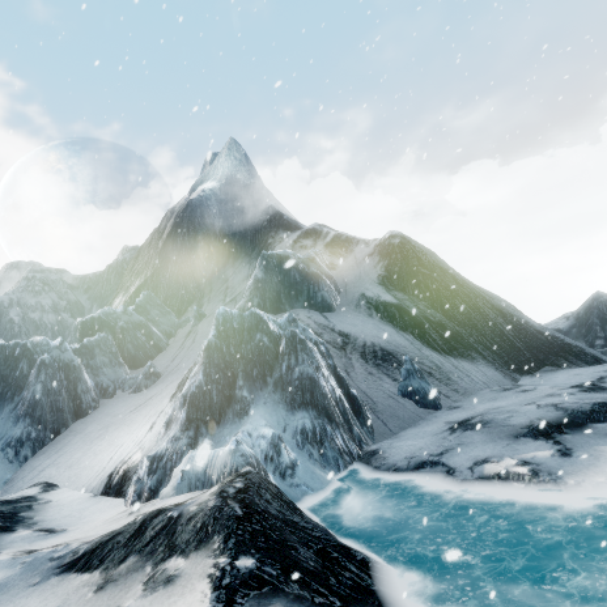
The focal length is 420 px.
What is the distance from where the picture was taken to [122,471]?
14.2m

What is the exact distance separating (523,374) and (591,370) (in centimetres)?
267

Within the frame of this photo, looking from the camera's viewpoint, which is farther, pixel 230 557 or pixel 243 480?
pixel 243 480

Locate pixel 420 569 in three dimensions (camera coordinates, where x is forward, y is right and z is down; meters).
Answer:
(6.97, 1.72, 3.97)

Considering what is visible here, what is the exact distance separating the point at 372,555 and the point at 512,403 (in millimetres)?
9984

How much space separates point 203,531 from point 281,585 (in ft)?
5.77

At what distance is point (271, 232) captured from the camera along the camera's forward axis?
127 ft

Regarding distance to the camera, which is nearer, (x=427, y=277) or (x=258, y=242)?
(x=427, y=277)

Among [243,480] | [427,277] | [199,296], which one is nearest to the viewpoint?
[243,480]

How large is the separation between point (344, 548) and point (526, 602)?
2.41 meters

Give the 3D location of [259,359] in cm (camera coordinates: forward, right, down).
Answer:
(1654, -177, 210)

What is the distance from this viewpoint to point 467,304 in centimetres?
2478

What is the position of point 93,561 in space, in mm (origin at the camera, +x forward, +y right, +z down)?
(7159, -3522, 4261)

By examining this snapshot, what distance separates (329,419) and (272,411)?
185cm

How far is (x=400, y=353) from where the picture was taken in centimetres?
2009

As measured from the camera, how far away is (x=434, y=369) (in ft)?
63.4

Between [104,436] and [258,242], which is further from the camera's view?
[258,242]

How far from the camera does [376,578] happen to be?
638cm

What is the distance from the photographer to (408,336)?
21.8 meters

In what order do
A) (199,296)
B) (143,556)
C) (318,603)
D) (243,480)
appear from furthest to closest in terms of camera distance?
(199,296) > (243,480) > (143,556) > (318,603)

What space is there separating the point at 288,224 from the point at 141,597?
35238mm

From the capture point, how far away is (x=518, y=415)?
41.8 feet

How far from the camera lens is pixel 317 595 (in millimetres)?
5455
